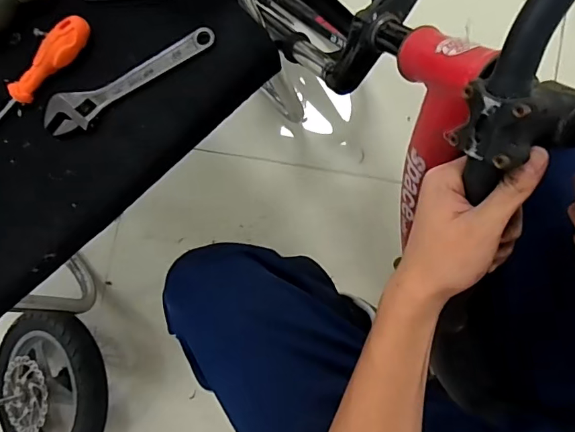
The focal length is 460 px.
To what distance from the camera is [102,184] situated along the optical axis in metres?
0.47

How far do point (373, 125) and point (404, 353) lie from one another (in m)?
0.64

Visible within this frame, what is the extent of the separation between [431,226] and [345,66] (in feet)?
0.80

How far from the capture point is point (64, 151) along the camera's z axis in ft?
1.57

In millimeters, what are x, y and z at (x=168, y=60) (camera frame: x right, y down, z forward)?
(-120, -157, 470)

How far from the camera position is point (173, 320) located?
44.9 cm

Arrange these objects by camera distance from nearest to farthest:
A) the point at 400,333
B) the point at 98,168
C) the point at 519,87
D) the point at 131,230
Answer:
the point at 519,87 → the point at 400,333 → the point at 98,168 → the point at 131,230

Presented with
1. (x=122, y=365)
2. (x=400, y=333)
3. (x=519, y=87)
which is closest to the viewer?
(x=519, y=87)

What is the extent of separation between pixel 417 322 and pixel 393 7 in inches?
12.91

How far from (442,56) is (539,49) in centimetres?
12.7

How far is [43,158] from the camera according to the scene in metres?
0.48

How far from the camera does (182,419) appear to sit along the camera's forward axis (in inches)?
38.79

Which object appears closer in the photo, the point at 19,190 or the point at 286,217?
the point at 19,190

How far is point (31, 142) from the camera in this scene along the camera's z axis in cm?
48.4

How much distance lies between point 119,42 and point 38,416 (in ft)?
2.11

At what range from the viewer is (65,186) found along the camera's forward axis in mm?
471

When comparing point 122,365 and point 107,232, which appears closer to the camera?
point 107,232

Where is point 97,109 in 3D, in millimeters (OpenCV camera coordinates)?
(-194, -109, 476)

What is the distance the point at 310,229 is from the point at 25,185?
55.4 centimetres

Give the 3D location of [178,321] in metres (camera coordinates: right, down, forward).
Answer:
(-0.104, 0.101, 0.439)

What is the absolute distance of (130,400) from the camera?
933mm

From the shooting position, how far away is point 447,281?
1.003 ft

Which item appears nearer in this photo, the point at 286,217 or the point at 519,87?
the point at 519,87
